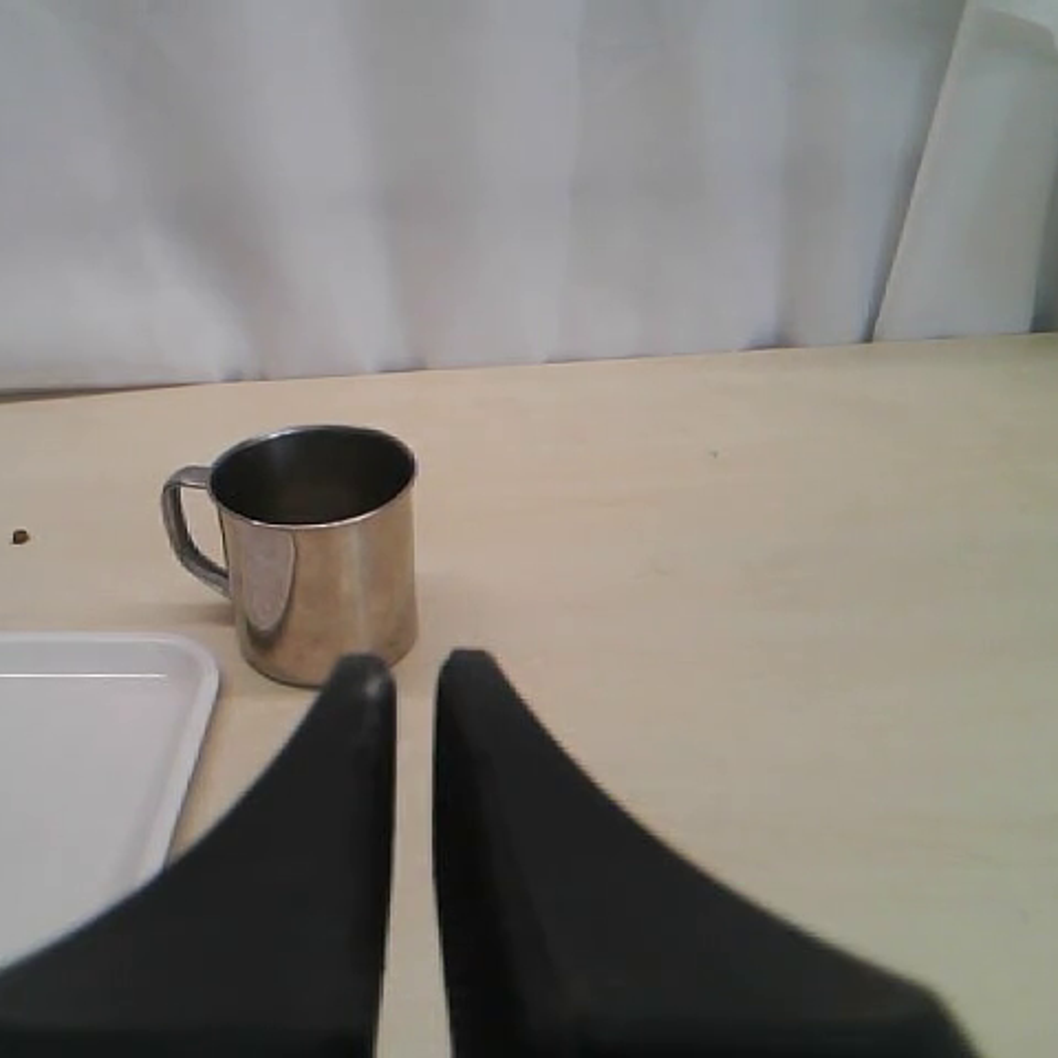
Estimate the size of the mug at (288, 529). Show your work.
Physical size ≈ 10.5 cm
Edge pixels: (288, 428), (288, 682)
Size in pixels = 682 - 428 = 254 px
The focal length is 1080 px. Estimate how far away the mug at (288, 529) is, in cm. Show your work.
Depth = focal length * physical size / size in pixels = 1080 * 10.5 / 254 = 44.6 cm
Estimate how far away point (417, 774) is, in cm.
38.5
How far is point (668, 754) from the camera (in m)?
0.391
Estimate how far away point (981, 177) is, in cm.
65.6
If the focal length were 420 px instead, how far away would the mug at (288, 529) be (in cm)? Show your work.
Depth = focal length * physical size / size in pixels = 420 * 10.5 / 254 = 17.4 cm
